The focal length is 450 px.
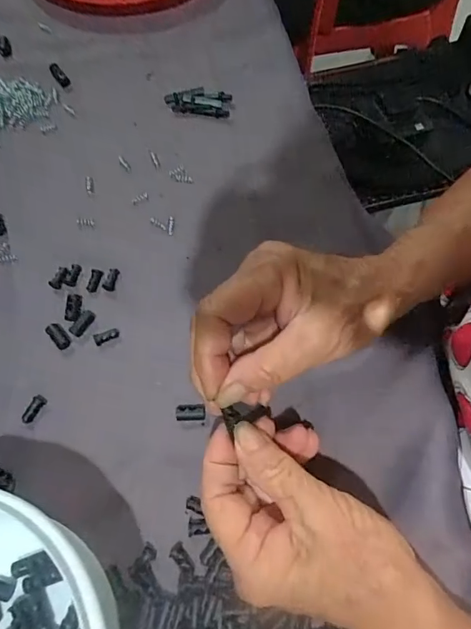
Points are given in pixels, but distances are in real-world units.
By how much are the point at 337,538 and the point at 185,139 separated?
1.036 ft

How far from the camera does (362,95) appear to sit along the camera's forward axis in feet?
1.900

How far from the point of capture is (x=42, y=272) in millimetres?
332

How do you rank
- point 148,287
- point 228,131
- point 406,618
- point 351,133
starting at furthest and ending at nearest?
point 351,133 → point 228,131 → point 148,287 → point 406,618

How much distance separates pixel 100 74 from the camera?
1.319 ft

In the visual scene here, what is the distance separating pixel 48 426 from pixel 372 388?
0.691 ft

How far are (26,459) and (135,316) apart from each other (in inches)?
4.51

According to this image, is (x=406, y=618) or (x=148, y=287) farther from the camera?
(x=148, y=287)

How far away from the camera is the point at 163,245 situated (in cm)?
34.2

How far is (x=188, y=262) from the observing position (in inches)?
13.33

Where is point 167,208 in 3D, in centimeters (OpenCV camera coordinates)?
(-5.3, -8.3, 35.3)

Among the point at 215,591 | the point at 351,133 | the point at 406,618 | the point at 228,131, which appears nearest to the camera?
the point at 406,618

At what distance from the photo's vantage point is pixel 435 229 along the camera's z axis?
0.266 metres

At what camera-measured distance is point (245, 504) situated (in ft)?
0.726

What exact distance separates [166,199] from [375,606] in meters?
0.293

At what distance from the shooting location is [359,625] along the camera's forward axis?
0.632ft

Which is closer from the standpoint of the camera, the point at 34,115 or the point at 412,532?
the point at 412,532

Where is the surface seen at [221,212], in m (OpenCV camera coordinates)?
(-0.011, -0.079, 0.351)

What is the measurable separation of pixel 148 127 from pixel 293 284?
0.815 ft

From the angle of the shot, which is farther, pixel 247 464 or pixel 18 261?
pixel 18 261

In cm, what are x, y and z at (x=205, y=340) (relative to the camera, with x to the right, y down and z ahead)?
(-1.5, 1.2, 21.7)

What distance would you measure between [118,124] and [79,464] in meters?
0.279

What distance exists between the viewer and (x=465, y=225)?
27.5cm
